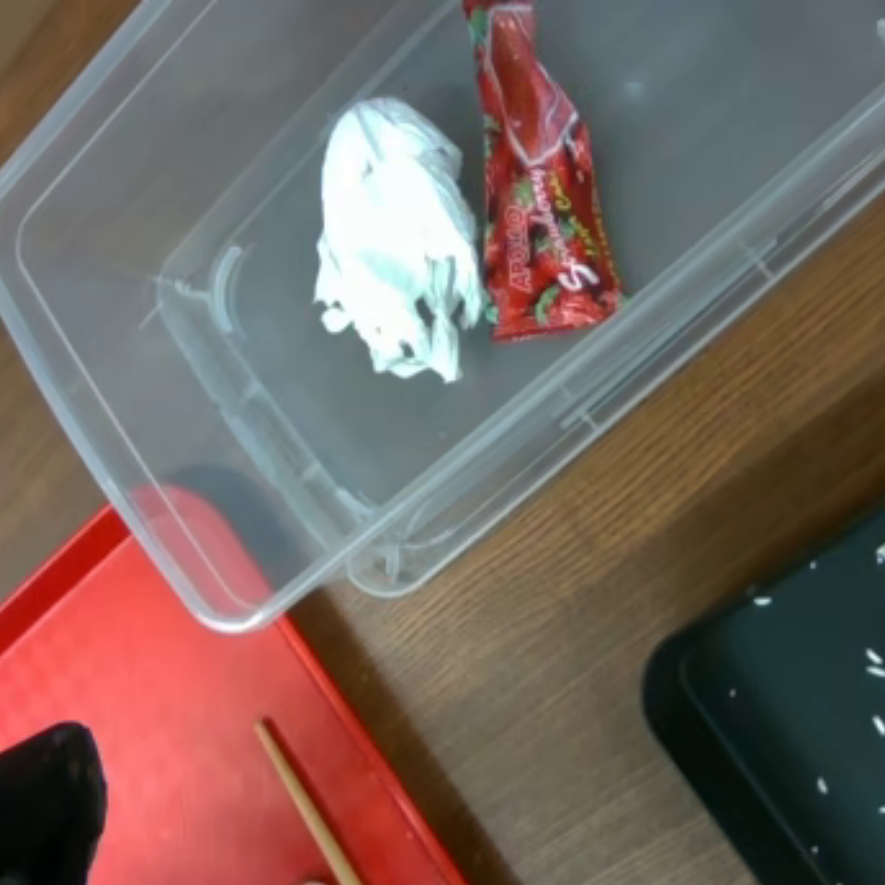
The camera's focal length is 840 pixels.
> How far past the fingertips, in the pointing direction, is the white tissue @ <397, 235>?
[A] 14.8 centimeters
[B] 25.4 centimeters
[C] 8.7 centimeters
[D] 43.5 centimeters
[B]
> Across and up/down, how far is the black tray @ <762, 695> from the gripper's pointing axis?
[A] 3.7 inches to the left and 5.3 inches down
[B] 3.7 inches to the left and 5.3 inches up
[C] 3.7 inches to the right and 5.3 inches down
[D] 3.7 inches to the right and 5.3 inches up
[C]
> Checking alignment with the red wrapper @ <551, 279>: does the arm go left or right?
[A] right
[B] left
[A]
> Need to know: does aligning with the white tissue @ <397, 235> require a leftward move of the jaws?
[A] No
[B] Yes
[B]
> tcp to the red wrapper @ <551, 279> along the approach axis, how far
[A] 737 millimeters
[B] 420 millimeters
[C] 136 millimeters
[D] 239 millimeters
[D]
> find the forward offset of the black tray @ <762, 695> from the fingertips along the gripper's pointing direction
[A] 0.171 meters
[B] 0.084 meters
[A]
